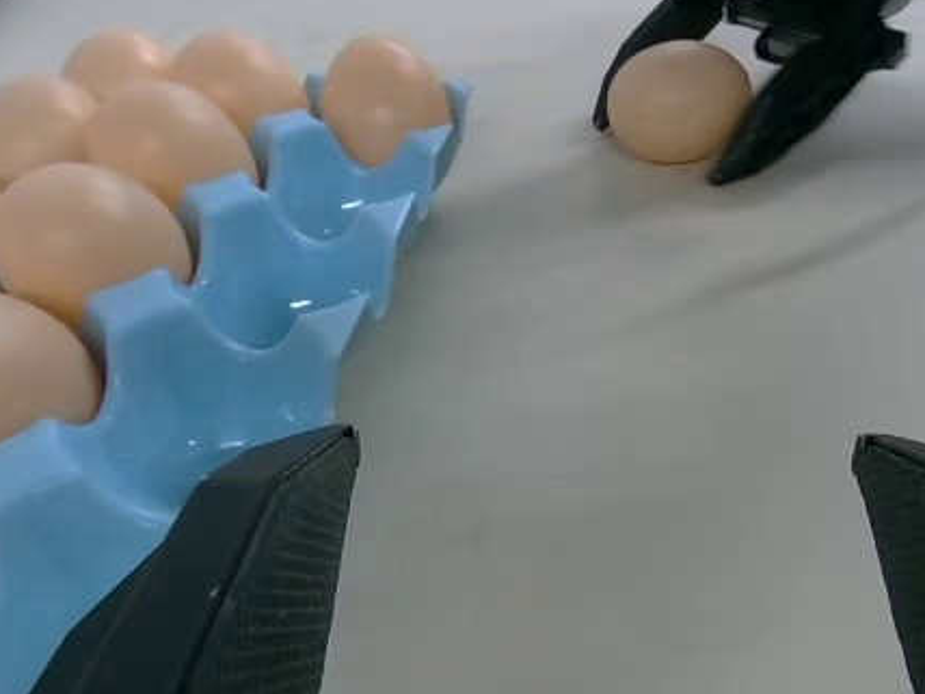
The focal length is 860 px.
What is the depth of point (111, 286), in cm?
19.3
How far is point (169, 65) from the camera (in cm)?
27.2
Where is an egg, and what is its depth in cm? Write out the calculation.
Pixel: (383, 94)
Opposite edges: (346, 43), (405, 136)
Size in the image = sqrt((405 - 346)**2 + (136 - 43)**2) = 110 px
Physical size ~ 3.5 cm
Depth = focal length * physical size / size in the image = 860 * 3.5 / 110 = 27.4 cm
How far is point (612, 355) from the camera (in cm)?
23.0
